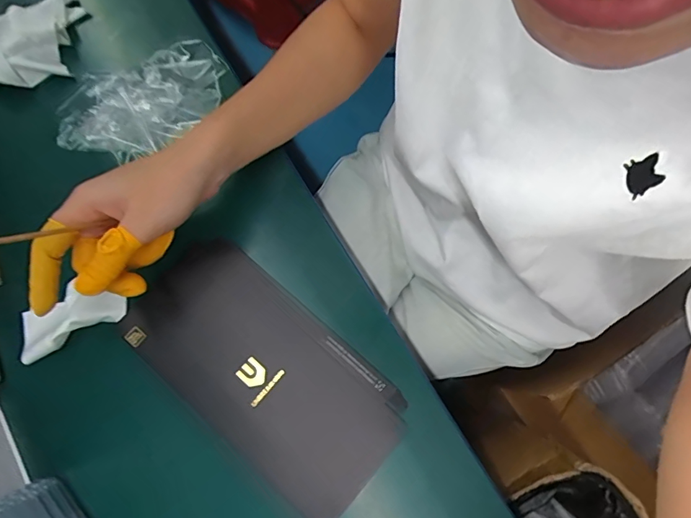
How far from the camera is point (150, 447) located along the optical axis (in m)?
0.387

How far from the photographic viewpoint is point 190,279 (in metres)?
0.384

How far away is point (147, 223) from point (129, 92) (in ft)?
0.605

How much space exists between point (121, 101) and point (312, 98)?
0.174 meters

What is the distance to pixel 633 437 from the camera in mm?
847

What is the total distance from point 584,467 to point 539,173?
388 mm

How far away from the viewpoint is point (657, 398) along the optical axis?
86.9cm

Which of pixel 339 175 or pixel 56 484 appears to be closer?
pixel 56 484

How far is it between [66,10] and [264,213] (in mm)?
284

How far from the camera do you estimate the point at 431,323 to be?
0.534 m

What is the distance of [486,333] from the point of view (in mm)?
519

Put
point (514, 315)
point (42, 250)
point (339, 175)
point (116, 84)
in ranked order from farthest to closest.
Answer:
point (339, 175) > point (514, 315) > point (116, 84) > point (42, 250)

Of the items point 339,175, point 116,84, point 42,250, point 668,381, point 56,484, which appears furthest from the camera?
point 668,381

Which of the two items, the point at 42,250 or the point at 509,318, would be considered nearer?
the point at 42,250

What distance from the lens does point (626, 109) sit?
0.764 ft

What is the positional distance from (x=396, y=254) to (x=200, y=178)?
26.3 centimetres

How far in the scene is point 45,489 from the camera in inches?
12.97

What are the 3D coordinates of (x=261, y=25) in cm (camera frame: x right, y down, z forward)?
(-21.3, -58.9, 113.8)

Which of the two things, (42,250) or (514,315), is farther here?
(514,315)

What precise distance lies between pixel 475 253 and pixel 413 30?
0.776 feet

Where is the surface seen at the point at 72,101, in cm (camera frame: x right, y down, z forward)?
(-24.0, -13.8, 39.7)

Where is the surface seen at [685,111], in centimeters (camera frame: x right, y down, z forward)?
(15.8, -6.8, 21.0)

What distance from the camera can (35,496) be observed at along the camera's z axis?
1.042ft
